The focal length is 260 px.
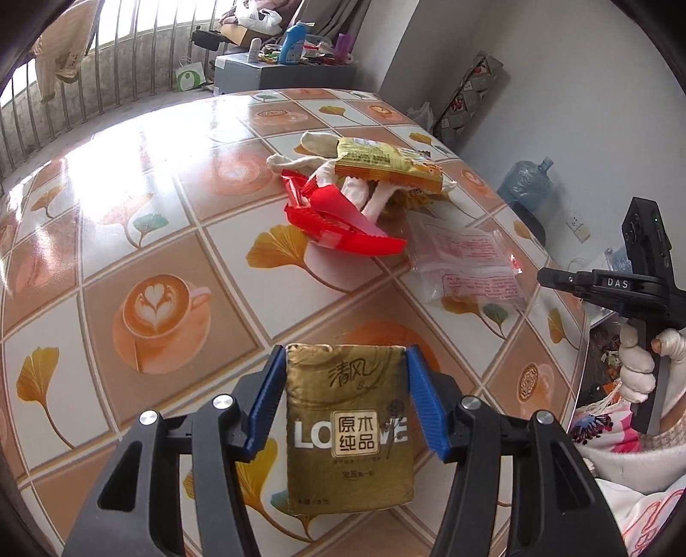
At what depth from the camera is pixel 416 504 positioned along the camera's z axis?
0.350 feet

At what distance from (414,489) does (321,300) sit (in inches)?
4.97

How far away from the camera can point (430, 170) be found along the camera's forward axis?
0.168 meters

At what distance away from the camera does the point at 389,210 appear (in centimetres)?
21.9

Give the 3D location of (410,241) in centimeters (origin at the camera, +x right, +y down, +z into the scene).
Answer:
(5.5, -3.9, 20.8)

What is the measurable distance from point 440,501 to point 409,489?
5.7cm

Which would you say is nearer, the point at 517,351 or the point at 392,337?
the point at 392,337

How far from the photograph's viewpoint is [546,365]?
184 millimetres

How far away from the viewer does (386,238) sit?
0.469 ft

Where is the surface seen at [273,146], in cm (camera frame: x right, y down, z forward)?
(-7.2, -14.6, 23.6)

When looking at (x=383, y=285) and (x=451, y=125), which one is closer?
(x=383, y=285)

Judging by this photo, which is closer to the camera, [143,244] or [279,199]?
[143,244]

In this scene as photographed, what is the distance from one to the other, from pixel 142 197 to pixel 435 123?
5.515 feet

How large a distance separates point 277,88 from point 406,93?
76.2 cm

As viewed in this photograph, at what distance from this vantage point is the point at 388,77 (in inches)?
38.51

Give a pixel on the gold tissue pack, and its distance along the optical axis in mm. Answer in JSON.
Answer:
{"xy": [350, 429], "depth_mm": 93}

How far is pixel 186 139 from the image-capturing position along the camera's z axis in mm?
214

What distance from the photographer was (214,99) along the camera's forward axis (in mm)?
278
